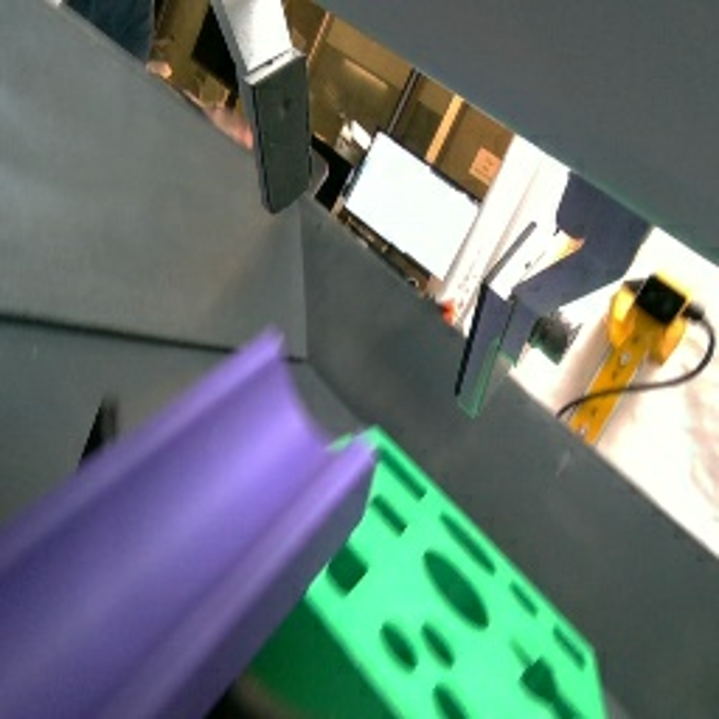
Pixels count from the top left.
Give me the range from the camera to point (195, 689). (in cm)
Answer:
11.2 cm
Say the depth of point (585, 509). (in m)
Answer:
0.477 m
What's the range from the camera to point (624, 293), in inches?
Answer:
20.9 in
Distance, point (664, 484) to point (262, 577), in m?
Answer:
0.585 m
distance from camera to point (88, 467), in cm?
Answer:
12.7 cm
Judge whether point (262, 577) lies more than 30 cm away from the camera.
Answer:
No
